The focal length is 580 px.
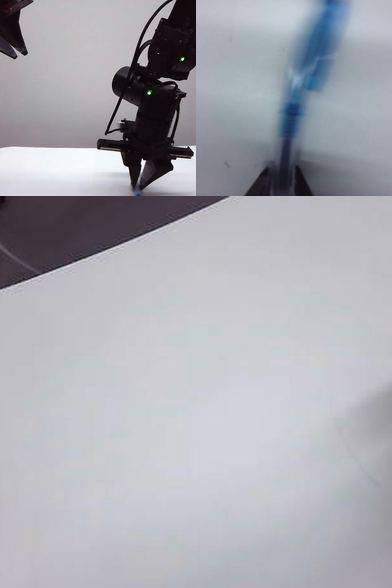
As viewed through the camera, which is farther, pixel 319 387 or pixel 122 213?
pixel 122 213

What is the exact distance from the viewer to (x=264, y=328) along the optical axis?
40.8cm

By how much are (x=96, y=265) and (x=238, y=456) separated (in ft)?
0.551

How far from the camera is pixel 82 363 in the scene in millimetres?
396

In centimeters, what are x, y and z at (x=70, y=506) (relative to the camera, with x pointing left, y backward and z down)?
(7.7, -36.5, 7.1)

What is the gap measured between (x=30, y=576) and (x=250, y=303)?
0.229m

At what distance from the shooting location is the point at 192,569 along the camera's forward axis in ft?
1.165

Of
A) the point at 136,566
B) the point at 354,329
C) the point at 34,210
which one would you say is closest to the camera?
the point at 136,566

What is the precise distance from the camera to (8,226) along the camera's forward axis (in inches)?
33.33

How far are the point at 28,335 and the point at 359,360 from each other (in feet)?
0.744

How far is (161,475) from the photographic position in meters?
0.373

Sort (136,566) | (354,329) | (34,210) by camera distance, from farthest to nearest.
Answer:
(34,210)
(354,329)
(136,566)

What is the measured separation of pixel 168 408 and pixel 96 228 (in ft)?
2.043

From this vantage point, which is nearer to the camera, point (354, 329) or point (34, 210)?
point (354, 329)

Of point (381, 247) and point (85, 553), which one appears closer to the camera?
point (85, 553)

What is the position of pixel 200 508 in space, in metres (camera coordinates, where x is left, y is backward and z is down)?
(-0.003, -0.367, 0.074)

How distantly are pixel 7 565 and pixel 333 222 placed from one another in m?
0.327

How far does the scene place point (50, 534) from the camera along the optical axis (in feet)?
1.179

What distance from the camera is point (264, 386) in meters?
0.395

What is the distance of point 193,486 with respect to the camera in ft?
1.220

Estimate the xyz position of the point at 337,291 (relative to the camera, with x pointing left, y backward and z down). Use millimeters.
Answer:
(-103, -420, -73)

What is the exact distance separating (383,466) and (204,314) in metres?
0.161

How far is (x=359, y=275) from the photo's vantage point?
16.71 inches
